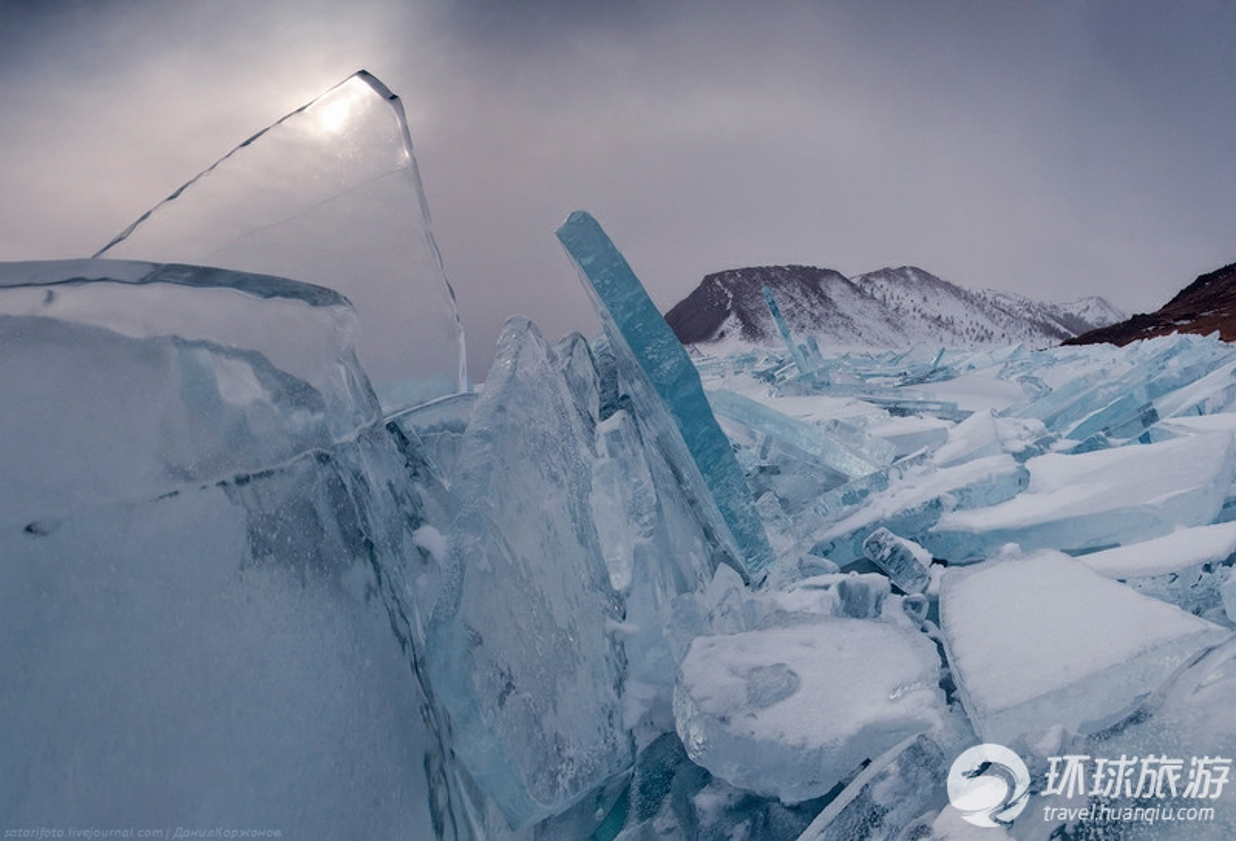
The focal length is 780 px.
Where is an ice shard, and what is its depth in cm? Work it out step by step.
Location: (527, 597)
Opposite edges: (518, 319), (536, 820)
Size in pixels = sqrt((536 - 518)^2 + (820 - 319)^2) = 501 px
Physical size: about 85.0 cm
Distance = focal length * physical size / size in pixels = 780 * 85.0 / 501 = 132.3 cm
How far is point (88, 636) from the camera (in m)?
0.955
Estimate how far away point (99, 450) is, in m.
1.003
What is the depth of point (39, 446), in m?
0.966
